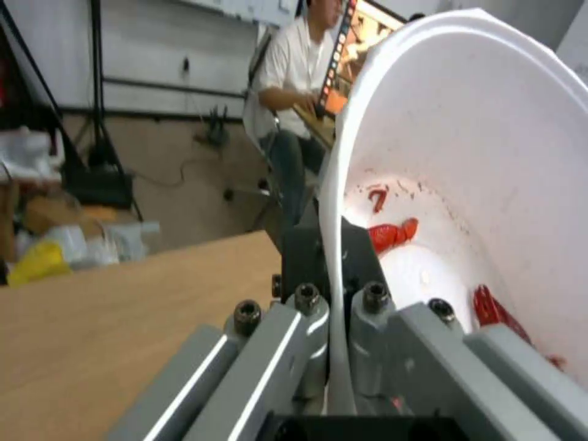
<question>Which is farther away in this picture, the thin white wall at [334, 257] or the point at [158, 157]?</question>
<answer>the point at [158, 157]</answer>
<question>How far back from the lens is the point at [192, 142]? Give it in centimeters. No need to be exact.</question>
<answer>Looks like 271 centimeters.</answer>
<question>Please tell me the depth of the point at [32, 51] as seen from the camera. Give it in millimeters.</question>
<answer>It's about 2036 millimeters away.</answer>
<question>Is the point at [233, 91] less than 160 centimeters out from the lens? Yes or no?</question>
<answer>no</answer>
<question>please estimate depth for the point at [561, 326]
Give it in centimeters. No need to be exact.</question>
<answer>I'd estimate 20 centimeters.</answer>
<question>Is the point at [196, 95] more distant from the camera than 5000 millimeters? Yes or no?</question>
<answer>no</answer>
